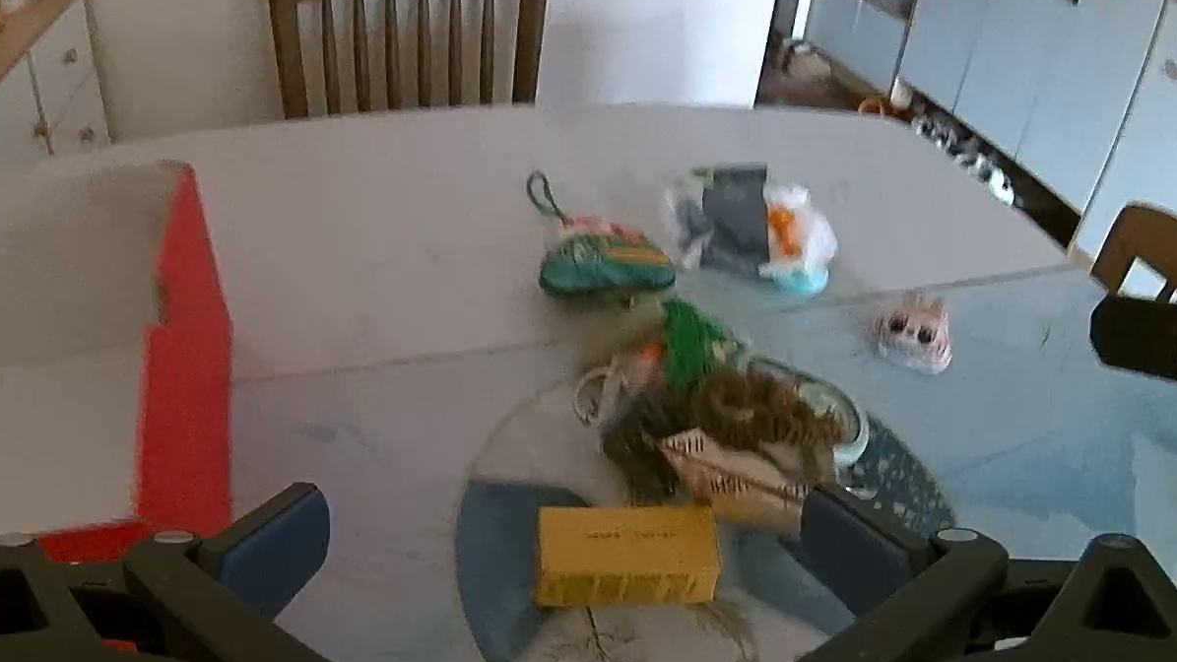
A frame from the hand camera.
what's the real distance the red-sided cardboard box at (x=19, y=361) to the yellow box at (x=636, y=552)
roughly 35.1 centimeters
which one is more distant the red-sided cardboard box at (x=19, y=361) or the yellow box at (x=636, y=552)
the red-sided cardboard box
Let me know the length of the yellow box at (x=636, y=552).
roughly 6.8 centimeters
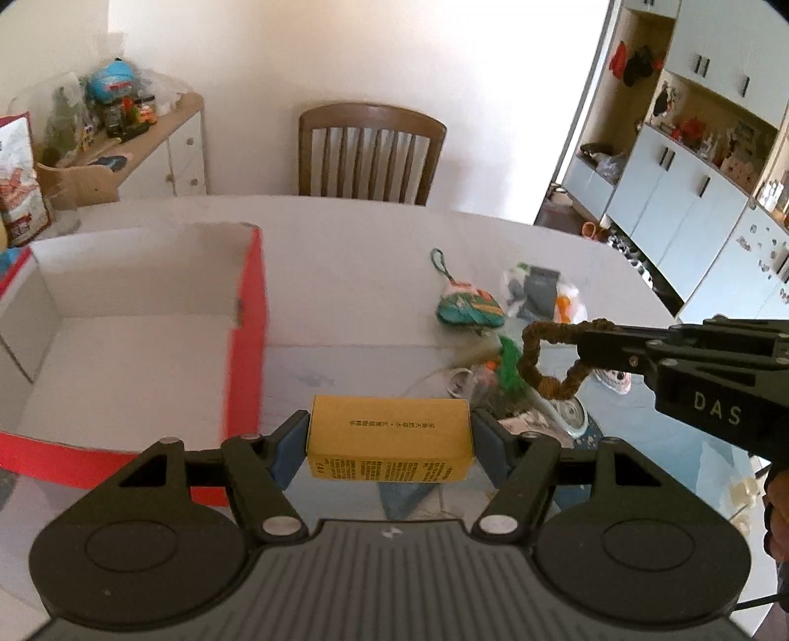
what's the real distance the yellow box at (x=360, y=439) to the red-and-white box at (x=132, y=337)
roughly 31.0 centimeters
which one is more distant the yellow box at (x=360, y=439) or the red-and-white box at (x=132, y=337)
the red-and-white box
